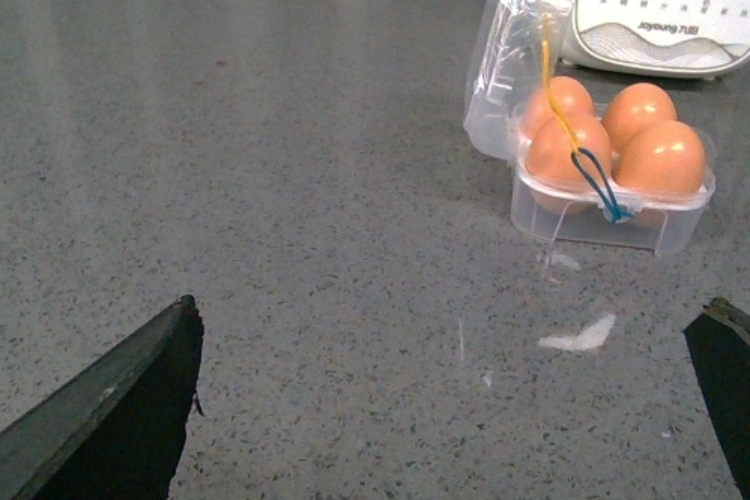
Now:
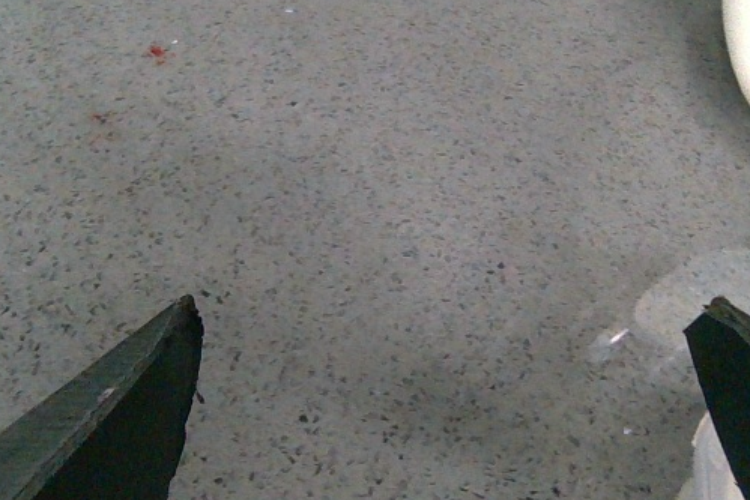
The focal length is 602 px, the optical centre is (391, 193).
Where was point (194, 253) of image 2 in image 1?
[258, 116]
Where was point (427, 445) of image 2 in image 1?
[382, 155]
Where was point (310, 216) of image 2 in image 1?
[312, 103]
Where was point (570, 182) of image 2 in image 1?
[448, 85]
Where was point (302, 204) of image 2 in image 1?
[308, 101]
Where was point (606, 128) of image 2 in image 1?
[467, 68]
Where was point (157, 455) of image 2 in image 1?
on the gripper
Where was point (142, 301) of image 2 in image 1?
[237, 130]
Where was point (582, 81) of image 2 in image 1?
[453, 55]
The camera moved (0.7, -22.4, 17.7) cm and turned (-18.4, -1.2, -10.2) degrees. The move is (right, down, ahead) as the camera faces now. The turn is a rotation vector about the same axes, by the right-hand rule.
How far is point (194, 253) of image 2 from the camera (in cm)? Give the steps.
Same point in image 1: (258, 116)
Lens distortion: small
With the camera's turn undone = (258, 116) rotated by (18.4, 1.2, 10.2) degrees = (294, -120)
Disparity in y = -120 - 253 = -373 px
Pixels from centre = -120 - 193 = -313 px
Depth = (focal length * move down - pixels from centre * move ahead) / disparity = (602 * (-22.4) - (-313) * 17.7) / (-373) = (-13484.8 - (-5540.1)) / (-373) = -7944.7 / (-373) = 21.3 cm
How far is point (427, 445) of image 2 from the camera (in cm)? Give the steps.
Same point in image 1: (382, 155)
Lens distortion: small
With the camera's turn undone = (382, 155) rotated by (18.4, 1.2, 10.2) degrees = (420, -49)
Disparity in y = -49 - 445 = -494 px
Pixels from centre = -49 - 193 = -242 px
Depth = (focal length * move down - pixels from centre * move ahead) / disparity = (602 * (-22.4) - (-242) * 17.7) / (-494) = (-13484.8 - (-4283.4)) / (-494) = -9201.4 / (-494) = 18.6 cm
